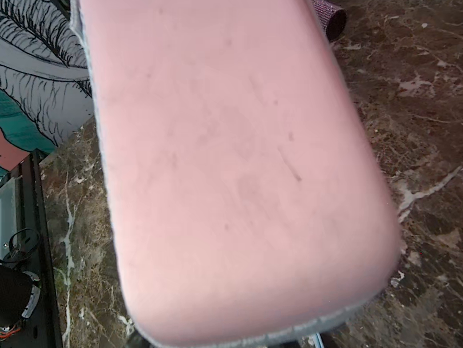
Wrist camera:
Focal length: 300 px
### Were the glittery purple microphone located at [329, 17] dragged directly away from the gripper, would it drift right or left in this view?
Right.

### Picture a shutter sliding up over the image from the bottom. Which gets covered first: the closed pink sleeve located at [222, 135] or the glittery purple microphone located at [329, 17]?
The closed pink sleeve.

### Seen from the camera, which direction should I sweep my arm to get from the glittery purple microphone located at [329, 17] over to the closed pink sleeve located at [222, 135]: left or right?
Left.

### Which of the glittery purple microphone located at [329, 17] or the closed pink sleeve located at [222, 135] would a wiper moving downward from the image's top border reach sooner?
The glittery purple microphone.

